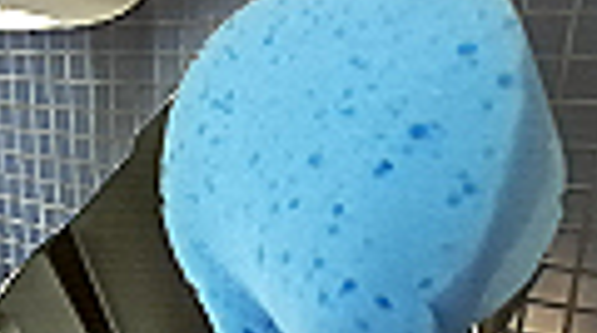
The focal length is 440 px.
Between the surface at (87,72) and the surface at (539,295), the one that comes first in depth is the surface at (539,295).
The surface at (97,57) sits 30.2 inches from the camera.
The camera depth at the surface at (116,211) is 20.2 inches.
The surface at (584,7) lies at roughly 20.4 inches from the camera.
The distance between the lens and the surface at (67,22) is 28.9 inches.
Measured from the camera, the surface at (77,141) is 32.4 inches away.
